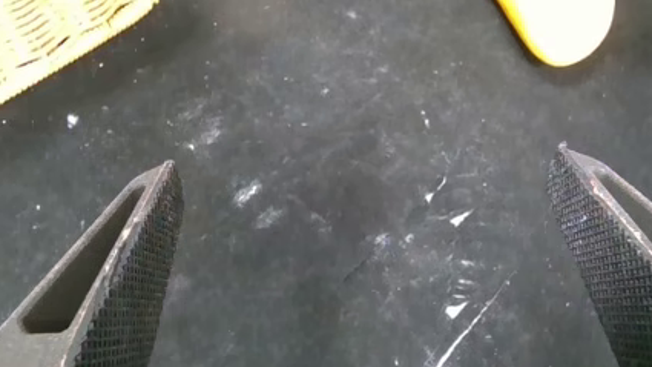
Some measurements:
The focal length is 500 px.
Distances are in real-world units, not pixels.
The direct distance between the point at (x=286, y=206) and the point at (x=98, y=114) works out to ten centimetres.
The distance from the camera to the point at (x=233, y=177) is twenty-four centimetres.
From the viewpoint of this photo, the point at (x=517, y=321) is twenty-four centimetres away.
